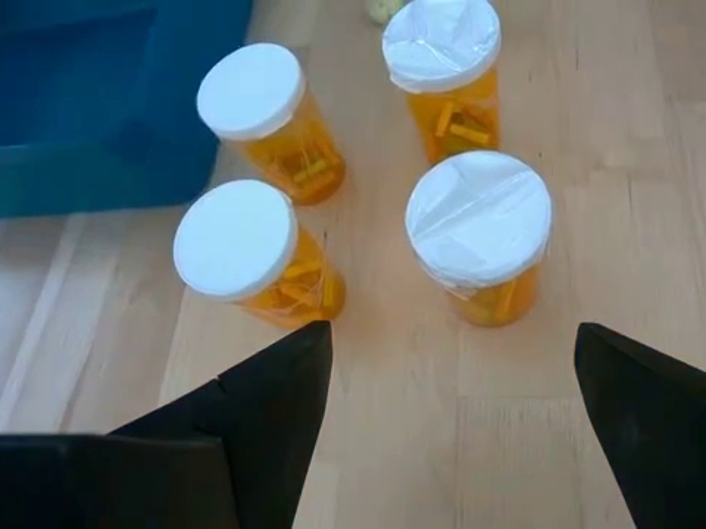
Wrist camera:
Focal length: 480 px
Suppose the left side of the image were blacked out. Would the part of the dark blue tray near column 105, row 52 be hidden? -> yes
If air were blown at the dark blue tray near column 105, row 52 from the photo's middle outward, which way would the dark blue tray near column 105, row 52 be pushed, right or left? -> left
